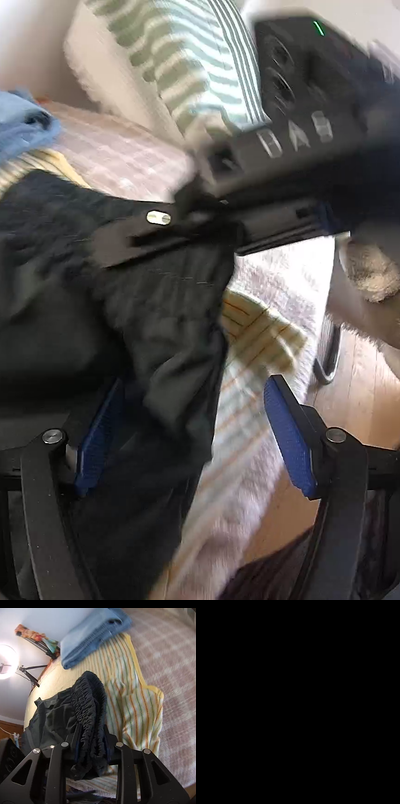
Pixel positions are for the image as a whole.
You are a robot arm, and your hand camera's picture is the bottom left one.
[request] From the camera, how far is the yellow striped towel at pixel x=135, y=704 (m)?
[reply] About 0.131m.
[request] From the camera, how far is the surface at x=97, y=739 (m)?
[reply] About 0.094m.
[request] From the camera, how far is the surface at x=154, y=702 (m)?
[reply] About 0.113m.
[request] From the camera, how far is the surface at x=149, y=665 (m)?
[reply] About 0.138m.
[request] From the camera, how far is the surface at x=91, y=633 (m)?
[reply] About 0.195m.
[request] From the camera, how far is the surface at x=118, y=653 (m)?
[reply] About 0.182m.
